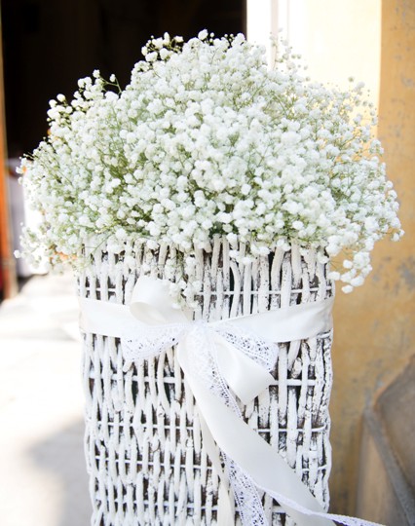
In camera coordinates, the baby's breath bouquet has a depth of 36.2 inches.
The camera's distance to the white wicker basket comes out to 40.6 inches.
The distance from the baby's breath bouquet seen at <211, 160> to the white wicker basket seen at <164, 407> is 12.0 inches.
The straight-line distance between point <307, 212> and point <97, 261> is 10.2 inches.
The depth of point <148, 295> is 38.1 inches.
Relative to the camera, point <248, 82> sits at a depth of 40.2 inches.
The camera is separated from point <307, 212> by 35.6 inches.
